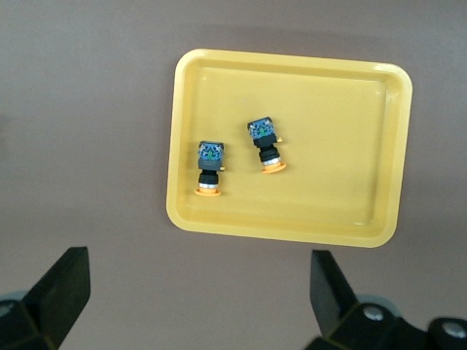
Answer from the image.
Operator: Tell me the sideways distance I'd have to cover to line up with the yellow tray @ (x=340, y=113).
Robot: 7.0 in right, approximately.
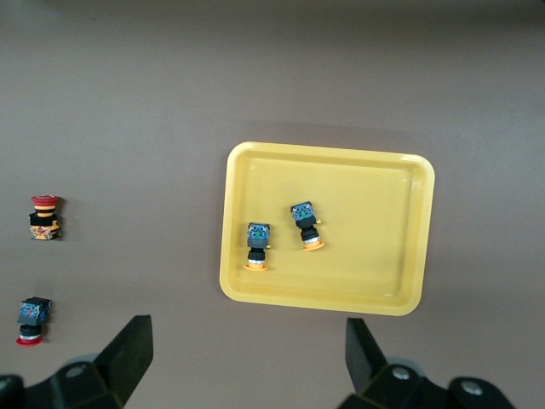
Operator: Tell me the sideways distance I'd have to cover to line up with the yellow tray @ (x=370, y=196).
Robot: 6.9 in right, approximately.
